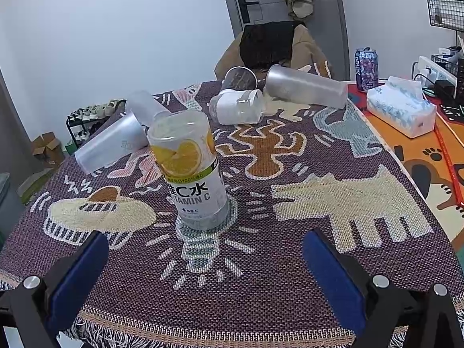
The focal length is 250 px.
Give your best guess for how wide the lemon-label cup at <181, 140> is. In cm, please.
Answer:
Around 5.6cm across.
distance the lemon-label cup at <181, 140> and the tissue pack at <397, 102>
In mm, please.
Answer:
Looks like 414mm.
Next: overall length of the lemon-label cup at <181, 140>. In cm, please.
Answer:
Somewhere around 14.0cm.
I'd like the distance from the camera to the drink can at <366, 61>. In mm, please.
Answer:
Estimated at 483mm.
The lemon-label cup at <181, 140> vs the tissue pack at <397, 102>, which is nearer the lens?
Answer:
I'd say the lemon-label cup.
